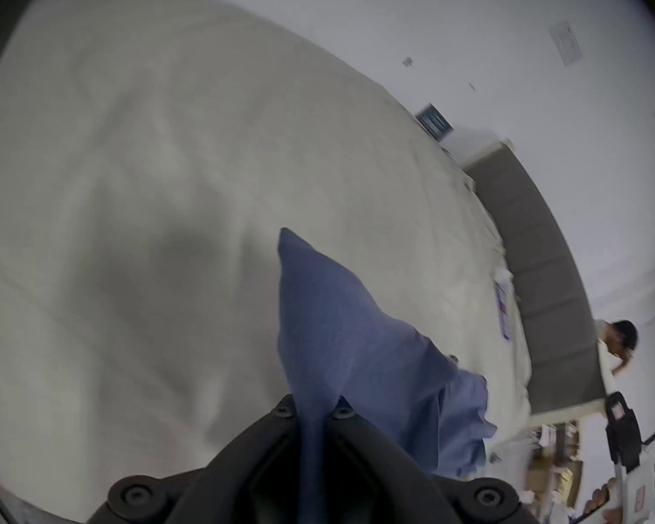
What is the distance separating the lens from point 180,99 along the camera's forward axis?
206 mm

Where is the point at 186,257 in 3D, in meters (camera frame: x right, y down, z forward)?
(-0.103, -0.006, 0.161)

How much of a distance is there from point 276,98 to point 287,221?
0.23 m

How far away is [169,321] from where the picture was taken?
0.14m

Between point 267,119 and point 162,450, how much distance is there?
0.36 metres

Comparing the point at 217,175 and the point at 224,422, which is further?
the point at 217,175

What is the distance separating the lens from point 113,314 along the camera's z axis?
112 millimetres

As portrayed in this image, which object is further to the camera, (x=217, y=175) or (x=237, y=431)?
(x=217, y=175)

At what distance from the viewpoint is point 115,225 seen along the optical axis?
131 millimetres

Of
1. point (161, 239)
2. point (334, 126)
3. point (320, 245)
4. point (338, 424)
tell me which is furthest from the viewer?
point (334, 126)

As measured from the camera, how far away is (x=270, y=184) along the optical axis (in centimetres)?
24.0

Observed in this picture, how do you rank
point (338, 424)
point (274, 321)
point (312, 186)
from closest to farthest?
point (338, 424) < point (274, 321) < point (312, 186)

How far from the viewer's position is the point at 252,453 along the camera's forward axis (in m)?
0.06

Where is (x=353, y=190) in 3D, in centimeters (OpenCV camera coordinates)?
(3.6, -10.0, 33.3)

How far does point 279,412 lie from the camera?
85 millimetres

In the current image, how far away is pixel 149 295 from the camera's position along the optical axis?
0.13 meters

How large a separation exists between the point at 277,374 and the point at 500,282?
750 mm

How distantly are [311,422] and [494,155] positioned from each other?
1342 millimetres

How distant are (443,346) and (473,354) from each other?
0.440 ft

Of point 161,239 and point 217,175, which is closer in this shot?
point 161,239

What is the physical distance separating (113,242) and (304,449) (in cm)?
17.4

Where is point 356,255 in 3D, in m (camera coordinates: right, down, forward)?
(0.033, -0.008, 0.282)

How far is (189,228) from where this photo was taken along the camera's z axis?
17.0 centimetres
